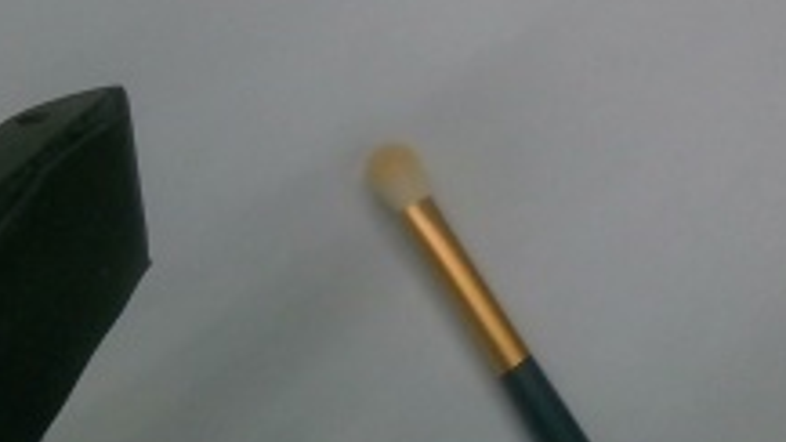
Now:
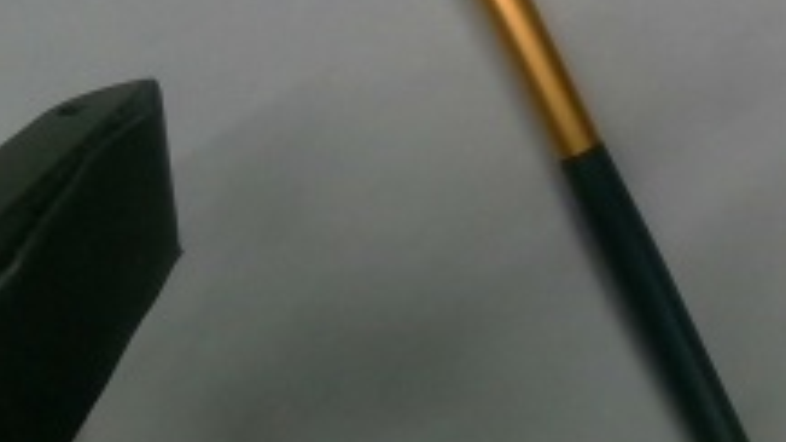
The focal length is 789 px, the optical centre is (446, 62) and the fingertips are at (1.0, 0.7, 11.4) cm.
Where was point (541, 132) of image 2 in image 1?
[480, 354]
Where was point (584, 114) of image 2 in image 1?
[515, 332]
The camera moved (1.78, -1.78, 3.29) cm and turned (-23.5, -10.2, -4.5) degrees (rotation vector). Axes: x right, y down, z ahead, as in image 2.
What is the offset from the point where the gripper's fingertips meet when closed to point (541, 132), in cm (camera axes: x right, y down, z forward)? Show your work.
Same point in image 1: (480, 354)
Lens distortion: small
With the camera's turn undone = (480, 354) rotated by (23.5, 10.2, 4.5) degrees = (609, 27)
Shift in y = 27 - 132 = -105 px
Pixels from centre = 27 - 62 = -35 px
Depth = (focal length * move down - pixels from centre * move ahead) / shift = (789 * (-1.78) - (-35) * 3.29) / (-105) = (-1404.42 - (-115.15)) / (-105) = -1289.27 / (-105) = 12.3 cm
Right of the camera = (x - centre x) * depth / focal length = (541 - 446) * 12.3 / 789 = 1.5 cm
Down from the camera = (y - centre y) * depth / focal length = (132 - 62) * 12.3 / 789 = 1.1 cm
Offset = (right, down, depth) - fingertips = (1.5, 1.1, 12.3) - (1.0, 0.7, 11.4) = (0.5, 0.4, 0.9) cm
Between the fingers? maybe
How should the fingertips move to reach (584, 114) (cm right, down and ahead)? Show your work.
Same point in image 1: (515, 332)
Lens distortion: small
With the camera's turn undone = (515, 332) rotated by (23.5, 10.2, 4.5) degrees = (646, 11)
Shift in y = 11 - 114 = -103 px
Pixels from centre = 11 - 62 = -51 px
Depth = (focal length * move down - pixels from centre * move ahead) / shift = (789 * (-1.78) - (-51) * 3.29) / (-103) = (-1404.42 - (-167.79)) / (-103) = -1236.63 / (-103) = 12.0 cm
Right of the camera = (x - centre x) * depth / focal length = (584 - 446) * 12.0 / 789 = 2.1 cm
Down from the camera = (y - centre y) * depth / focal length = (114 - 62) * 12.0 / 789 = 0.8 cm
Offset = (right, down, depth) - fingertips = (2.1, 0.8, 12.0) - (1.0, 0.7, 11.4) = (1.1, 0.1, 0.6) cm
Between the fingers? maybe
